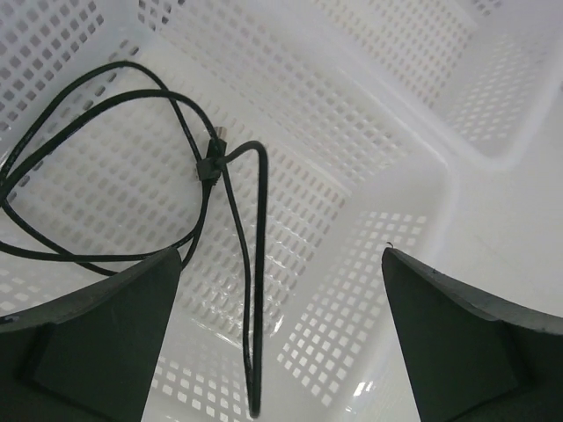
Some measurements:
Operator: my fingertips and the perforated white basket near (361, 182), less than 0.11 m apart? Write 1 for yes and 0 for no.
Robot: 0
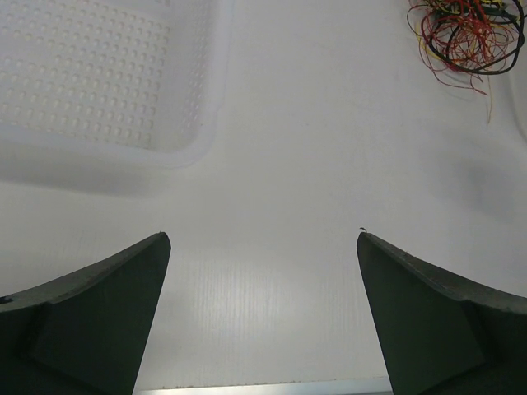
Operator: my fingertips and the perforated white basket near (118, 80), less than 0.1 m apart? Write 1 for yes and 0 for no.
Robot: 0
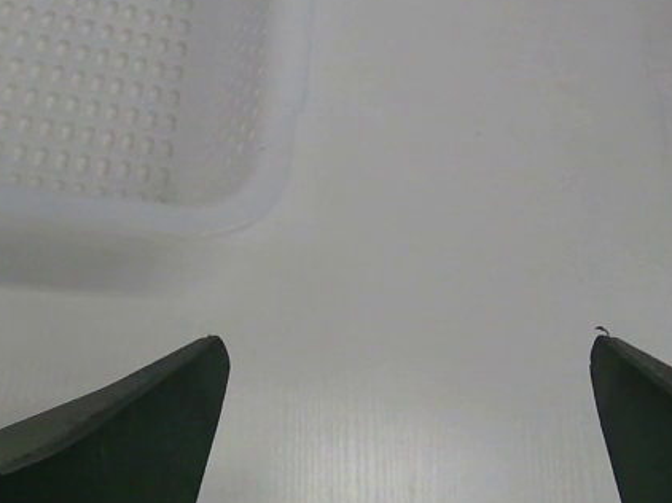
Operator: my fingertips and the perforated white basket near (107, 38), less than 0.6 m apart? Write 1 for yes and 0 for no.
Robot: 1
